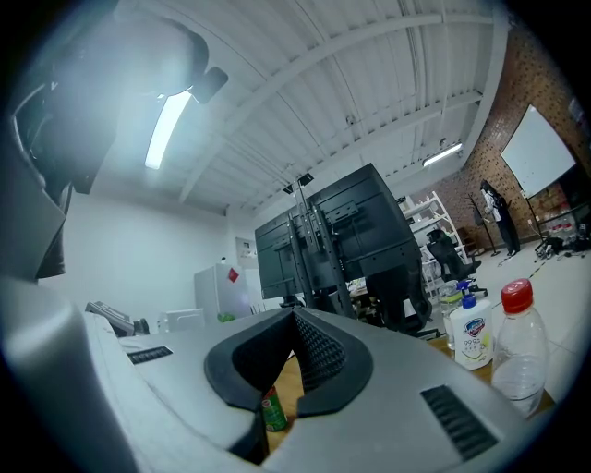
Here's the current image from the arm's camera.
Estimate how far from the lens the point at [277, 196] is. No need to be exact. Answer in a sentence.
I'd say 321 cm.
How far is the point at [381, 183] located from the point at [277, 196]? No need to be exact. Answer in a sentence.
It's about 260 cm.
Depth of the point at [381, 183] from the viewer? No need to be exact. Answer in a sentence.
The point at [381, 183] sits about 91 cm away.
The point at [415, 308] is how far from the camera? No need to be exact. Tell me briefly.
Depth: 110 cm.
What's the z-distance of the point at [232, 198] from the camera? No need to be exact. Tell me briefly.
About 298 cm from the camera.
